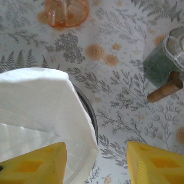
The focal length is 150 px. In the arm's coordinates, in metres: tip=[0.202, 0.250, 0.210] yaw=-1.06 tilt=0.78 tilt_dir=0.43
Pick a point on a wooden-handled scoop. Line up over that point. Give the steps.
Wooden-handled scoop: pixel (164, 91)
Spot straight below the gripper: (94, 148)
Gap right in the picture ~ 0.128 m
Gap up in the picture ~ 0.084 m
Picture right, in the arm's axes = (cos(yaw), sin(yaw)) = (cos(-1.06), sin(-1.06)) = (0.489, -0.872)
Picture up, in the arm's axes = (-sin(yaw), cos(yaw)) = (0.872, 0.489)
Move = gap right * picture right + gap up * picture up = 0.128 * (0.489, -0.872) + 0.084 * (0.872, 0.489) = (0.136, -0.071) m
Target = tip + move = (0.202, 0.250) + (0.136, -0.071) = (0.338, 0.179) m
Length of the move = sqrt(0.136**2 + (-0.071)**2) = 0.153 m
Lined up to begin with (within 0.02 m)? 0.153 >= 0.02, so no
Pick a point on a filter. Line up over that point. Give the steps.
Filter: pixel (25, 99)
Spot straight below the gripper: (94, 148)
Gap right in the picture ~ -0.062 m
Gap up in the picture ~ 0.043 m
Picture right, in the arm's axes = (cos(yaw), sin(yaw)) = (cos(-1.06), sin(-1.06)) = (0.489, -0.872)
Picture up, in the arm's axes = (-sin(yaw), cos(yaw)) = (0.872, 0.489)
Move = gap right * picture right + gap up * picture up = -0.062 * (0.489, -0.872) + 0.043 * (0.872, 0.489) = (0.007, 0.075) m
Target = tip + move = (0.202, 0.250) + (0.007, 0.075) = (0.209, 0.325) m
Length of the move = sqrt(0.007**2 + 0.075**2) = 0.075 m
Lined up to begin with (within 0.02 m)? 0.075 >= 0.02, so no
